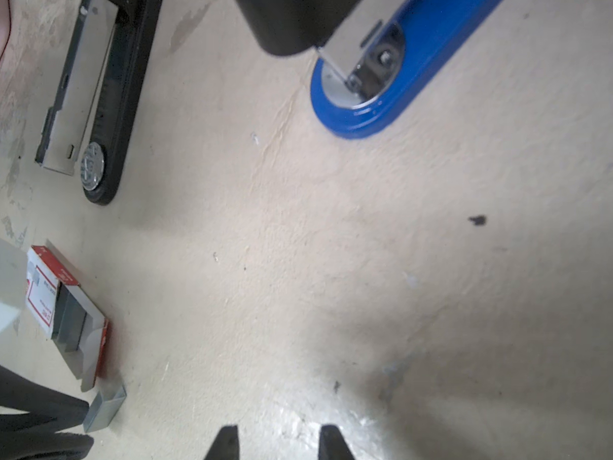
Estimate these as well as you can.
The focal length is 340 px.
What's the 3D distance point x=111, y=299 to the black stapler at pixel x=98, y=75 (meters)? Just the number.
=> 0.124
What's the front-to-back distance from point x=243, y=279 to the black stapler at pixel x=98, y=75, relative to the camera (meters)? Just the number.
=> 0.047
Say which is more distant from the camera: point x=305, y=248 or point x=597, y=119.
=> point x=305, y=248
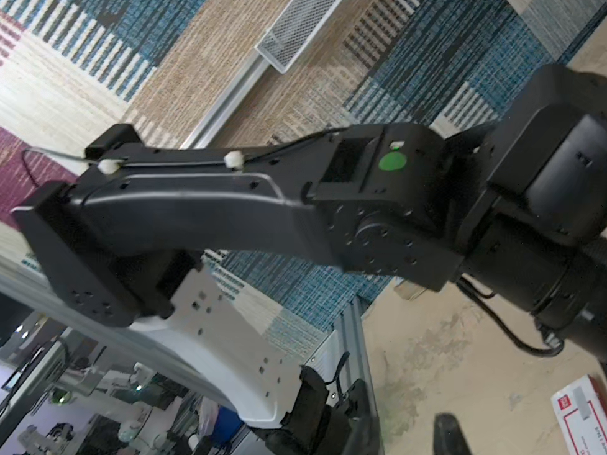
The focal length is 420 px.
What's the 3D distance point x=100, y=103 to point x=61, y=41 (meters)? Just the number.
=> 0.091
What's the front-to-back distance from point x=175, y=190 to point x=463, y=348, relative to the camera (meters)? Just the number.
=> 0.216
Say which is more distant from the camera: point x=100, y=103 or point x=522, y=368.
=> point x=100, y=103
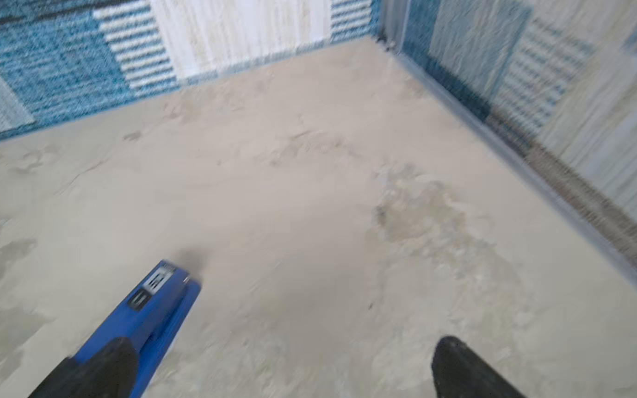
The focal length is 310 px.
What's the 3D distance the blue stapler at pixel x=157, y=306 to point x=174, y=191 (meters)? Just the number.
=> 0.136
What's the front-to-back distance from the blue stapler at pixel x=157, y=306 to point x=205, y=137, relative to the camera (meters)? Just the number.
=> 0.151
Say which is more distant from the camera: point x=437, y=381 or point x=418, y=136.
=> point x=418, y=136
